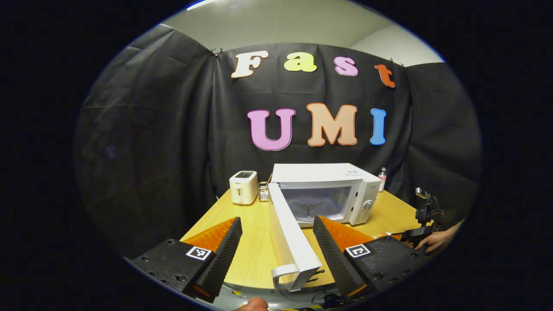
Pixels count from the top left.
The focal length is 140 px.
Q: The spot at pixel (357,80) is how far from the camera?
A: 710 millimeters.
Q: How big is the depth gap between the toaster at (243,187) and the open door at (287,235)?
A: 453 millimeters.
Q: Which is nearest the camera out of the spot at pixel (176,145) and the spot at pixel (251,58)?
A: The spot at pixel (176,145).
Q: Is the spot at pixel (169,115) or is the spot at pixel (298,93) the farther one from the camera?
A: The spot at pixel (298,93).
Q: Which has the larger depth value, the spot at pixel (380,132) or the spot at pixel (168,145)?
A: The spot at pixel (380,132).
